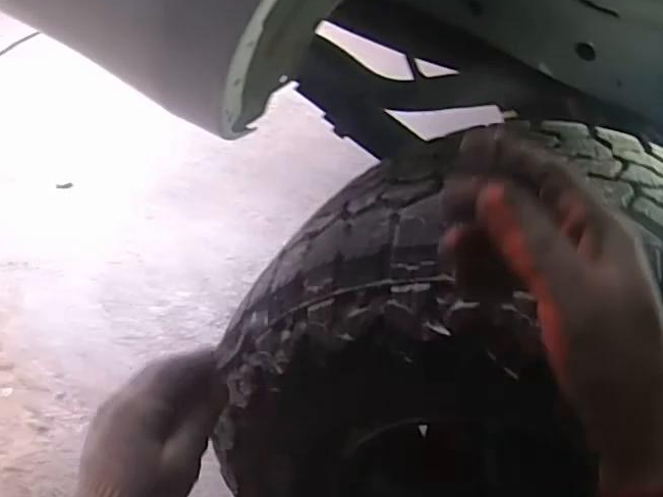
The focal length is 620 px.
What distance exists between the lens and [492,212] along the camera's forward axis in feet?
0.924

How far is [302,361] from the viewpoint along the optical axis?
21.38 inches

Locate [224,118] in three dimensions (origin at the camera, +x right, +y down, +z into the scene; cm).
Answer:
(-9.5, -12.5, 58.4)

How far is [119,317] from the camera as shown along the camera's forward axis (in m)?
1.218

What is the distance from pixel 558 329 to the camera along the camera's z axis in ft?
0.882

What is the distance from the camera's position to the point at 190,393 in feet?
1.251

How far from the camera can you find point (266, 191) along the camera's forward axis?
1.594 metres

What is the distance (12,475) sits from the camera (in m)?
0.913

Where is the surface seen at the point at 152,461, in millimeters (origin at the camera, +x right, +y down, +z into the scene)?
(-108, 131, 355)

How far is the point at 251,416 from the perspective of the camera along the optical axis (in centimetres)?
62.5

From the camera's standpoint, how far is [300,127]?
184.1 centimetres
